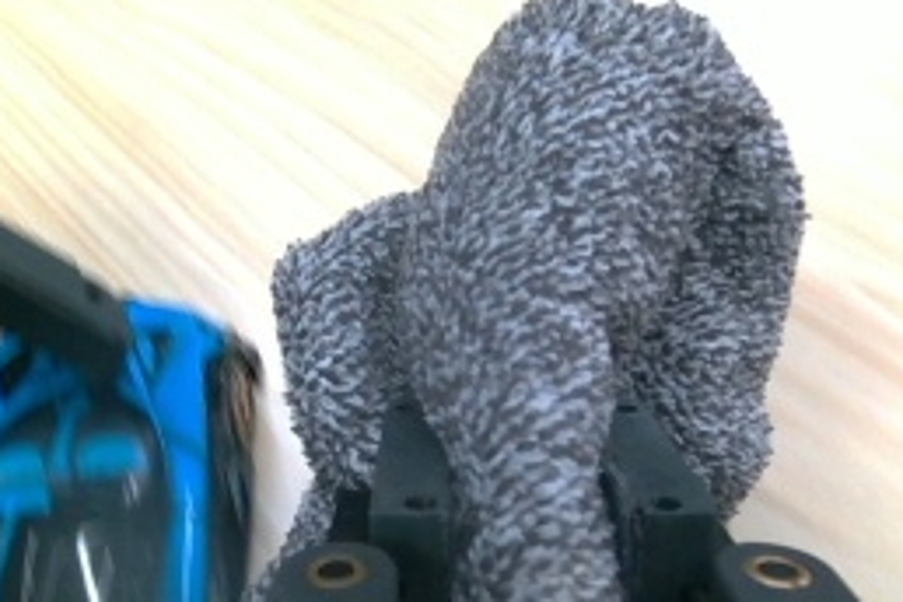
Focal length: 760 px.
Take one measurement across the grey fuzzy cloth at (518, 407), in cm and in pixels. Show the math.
Real size ≈ 6.5 cm
Edges: (283, 370), (767, 447)
Size in the image = sqrt((767 - 283)^2 + (447 - 370)^2) = 490 px
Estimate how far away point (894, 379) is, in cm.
17.6
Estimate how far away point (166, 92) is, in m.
0.246
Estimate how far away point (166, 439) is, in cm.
14.9
